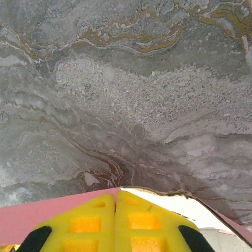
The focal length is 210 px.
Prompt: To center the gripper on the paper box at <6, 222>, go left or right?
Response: Left.

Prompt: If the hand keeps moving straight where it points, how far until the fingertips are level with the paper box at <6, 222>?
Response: I'd say 4.6 centimeters.

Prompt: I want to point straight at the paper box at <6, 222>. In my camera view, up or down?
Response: Shift down.

